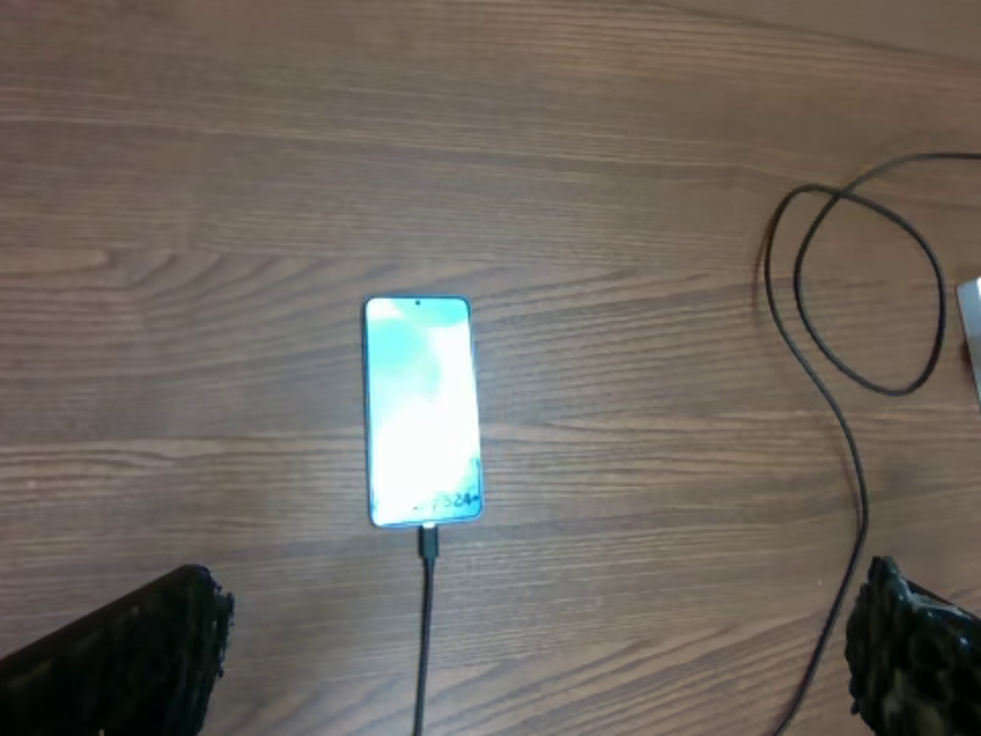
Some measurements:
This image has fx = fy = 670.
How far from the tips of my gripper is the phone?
37.9cm
